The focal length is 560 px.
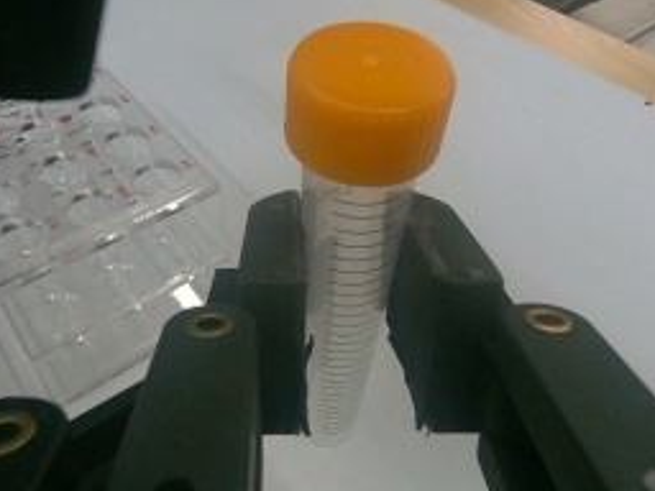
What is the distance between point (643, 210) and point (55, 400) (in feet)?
0.951

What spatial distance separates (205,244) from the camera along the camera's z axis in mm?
261

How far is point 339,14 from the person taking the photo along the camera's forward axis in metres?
0.417

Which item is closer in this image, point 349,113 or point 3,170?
point 349,113

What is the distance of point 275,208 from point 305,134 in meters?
0.030

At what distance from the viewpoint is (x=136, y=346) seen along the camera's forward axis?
0.222 meters

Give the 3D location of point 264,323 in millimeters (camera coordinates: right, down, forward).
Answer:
(-9, 11, 77)

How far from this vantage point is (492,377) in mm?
78

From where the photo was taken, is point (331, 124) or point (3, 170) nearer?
point (331, 124)

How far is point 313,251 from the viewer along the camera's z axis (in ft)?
0.281

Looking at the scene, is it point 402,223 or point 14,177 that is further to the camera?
point 14,177

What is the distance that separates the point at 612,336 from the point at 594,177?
0.340ft

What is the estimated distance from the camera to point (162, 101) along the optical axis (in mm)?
334

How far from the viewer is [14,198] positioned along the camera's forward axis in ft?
0.595

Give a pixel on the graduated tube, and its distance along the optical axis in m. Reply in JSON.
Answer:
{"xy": [354, 257], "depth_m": 0.083}

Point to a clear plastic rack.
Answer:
(57, 223)

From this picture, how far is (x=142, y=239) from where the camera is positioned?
25.9 centimetres

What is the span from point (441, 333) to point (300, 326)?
0.064ft

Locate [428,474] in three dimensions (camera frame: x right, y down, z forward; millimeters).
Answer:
(36, 81, 197)
